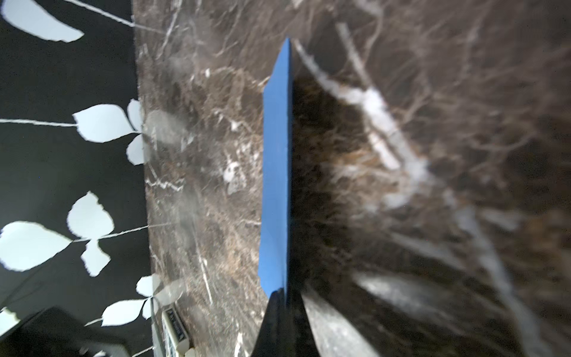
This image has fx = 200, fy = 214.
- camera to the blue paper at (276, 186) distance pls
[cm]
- Approximately 10.1 centimeters.
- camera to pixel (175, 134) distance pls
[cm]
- Approximately 25.6 centimeters.
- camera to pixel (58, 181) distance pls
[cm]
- Approximately 40.9 centimeters.
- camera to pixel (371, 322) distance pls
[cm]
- Approximately 8.1 centimeters.
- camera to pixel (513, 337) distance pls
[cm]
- Approximately 5.2 centimeters.
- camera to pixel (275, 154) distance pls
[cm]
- Approximately 10.0 centimeters.
